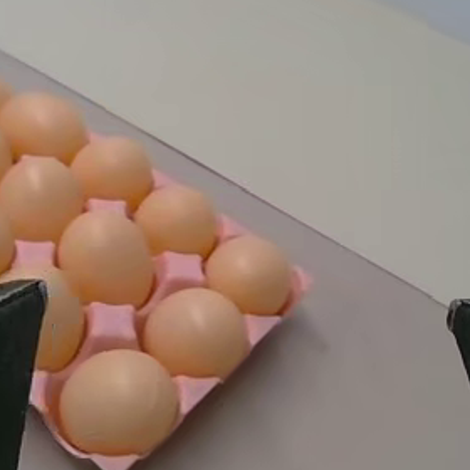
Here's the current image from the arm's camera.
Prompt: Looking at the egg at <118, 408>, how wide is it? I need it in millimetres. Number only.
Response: 40

